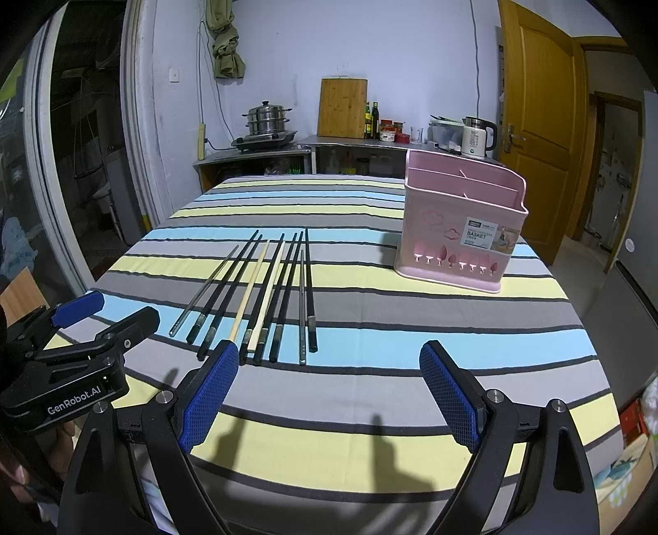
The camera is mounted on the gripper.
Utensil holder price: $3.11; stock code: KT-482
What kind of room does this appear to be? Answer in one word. Kitchen
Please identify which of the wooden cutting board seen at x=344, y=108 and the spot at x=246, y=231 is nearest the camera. The spot at x=246, y=231.
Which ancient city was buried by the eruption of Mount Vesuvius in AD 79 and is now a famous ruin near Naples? Pompeii
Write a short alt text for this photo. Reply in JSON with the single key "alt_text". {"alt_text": "Robot grippers in front of a table with a striped cover, holding loose chopsticks and a pink plastic container"}
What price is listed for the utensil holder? $3.11
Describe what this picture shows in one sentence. Black gripper jaws with blue pads reach toward a striped table where several chopsticks lie beside a pink plastic holder.
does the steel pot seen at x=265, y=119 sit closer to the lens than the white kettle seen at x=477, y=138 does No.
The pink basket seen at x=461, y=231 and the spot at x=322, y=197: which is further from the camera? The spot at x=322, y=197.
